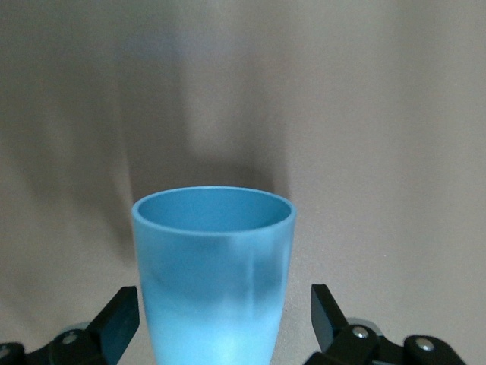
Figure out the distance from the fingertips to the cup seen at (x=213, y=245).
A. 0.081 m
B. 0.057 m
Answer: B.
